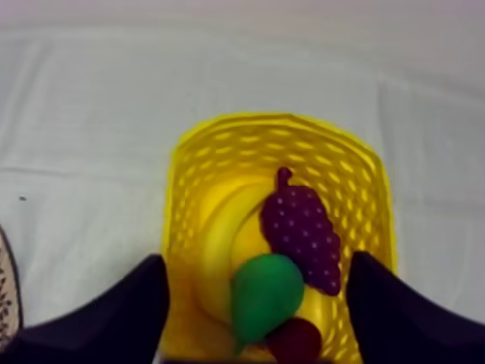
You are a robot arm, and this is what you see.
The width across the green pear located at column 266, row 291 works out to 5.8 cm.
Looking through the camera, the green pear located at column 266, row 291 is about 29.6 cm away.
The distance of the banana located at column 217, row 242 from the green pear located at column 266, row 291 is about 7.7 cm.
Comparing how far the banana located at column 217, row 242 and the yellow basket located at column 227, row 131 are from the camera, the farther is the banana.
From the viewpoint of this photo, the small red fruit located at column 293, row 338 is 29.8 cm away.
